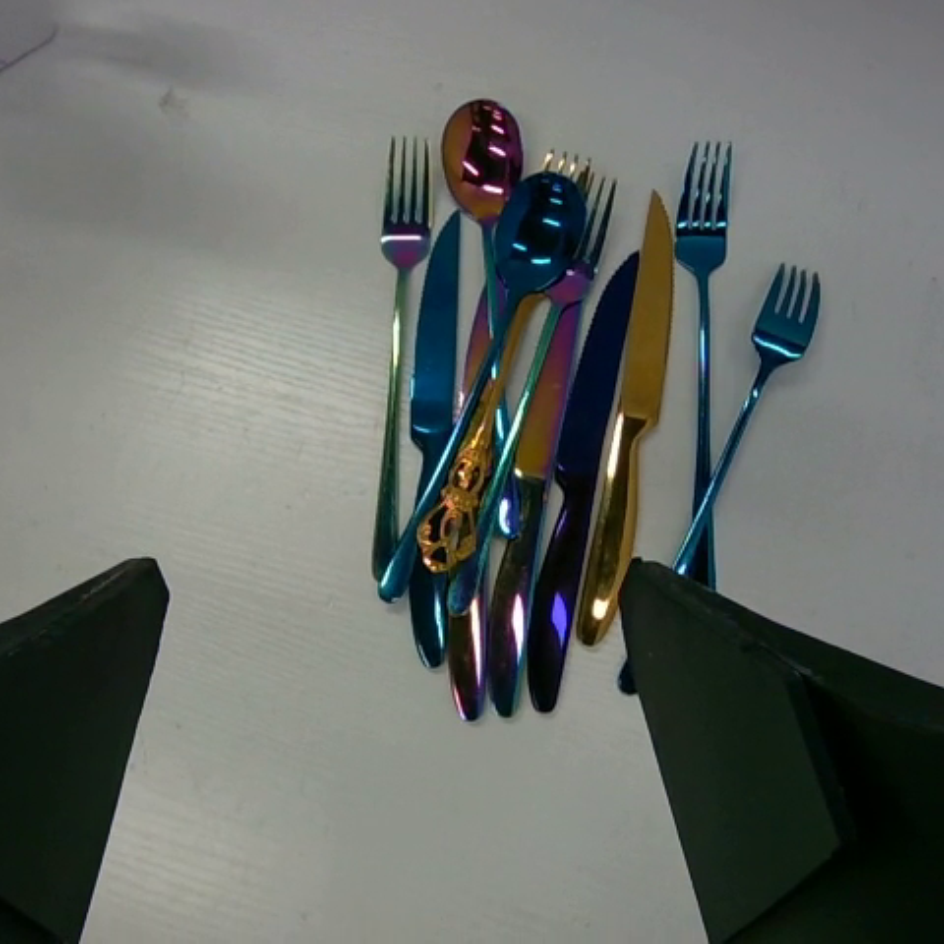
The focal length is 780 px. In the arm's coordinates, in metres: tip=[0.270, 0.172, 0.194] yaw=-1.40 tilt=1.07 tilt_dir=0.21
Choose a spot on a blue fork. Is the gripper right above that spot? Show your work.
Blue fork: at (705, 187)
Spot straight below the gripper: (426, 611)
Error right in the image ≈ 0.136 m
Error up in the image ≈ 0.197 m
Image right, in the arm's axes = (cos(yaw), sin(yaw)) = (cos(-1.40), sin(-1.40)) = (0.170, -0.985)
Image up, in the arm's axes = (-sin(yaw), cos(yaw)) = (0.985, 0.170)
Move = error right · image right + error up · image up = 0.136 · (0.170, -0.985) + 0.197 · (0.985, 0.170) = (0.217, -0.100) m
Goal = tip + move = (0.270, 0.172) + (0.217, -0.100) = (0.487, 0.072) m
Length of the move = √(0.217² + (-0.100)²) = 0.239 m
Lined up (within 0.02 m)? 0.239 ≥ 0.02, so no
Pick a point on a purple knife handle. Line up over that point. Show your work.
Purple knife handle: at (553, 610)
Spot straight below the gripper: (426, 611)
Error right in the image ≈ 0.055 m
Error up in the image ≈ 0.000 m
Image right, in the arm's axes = (cos(yaw), sin(yaw)) = (cos(-1.40), sin(-1.40)) = (0.170, -0.985)
Image up, in the arm's axes = (-sin(yaw), cos(yaw)) = (0.985, 0.170)
Move = error right · image right + error up · image up = 0.055 · (0.170, -0.985) + 0.000 · (0.985, 0.170) = (0.009, -0.054) m
Goal = tip + move = (0.270, 0.172) + (0.009, -0.054) = (0.279, 0.118) m
Length of the move = √(0.009² + (-0.054)²) = 0.055 m
Lined up to begin with (within 0.02 m)? 0.055 ≥ 0.02, so no
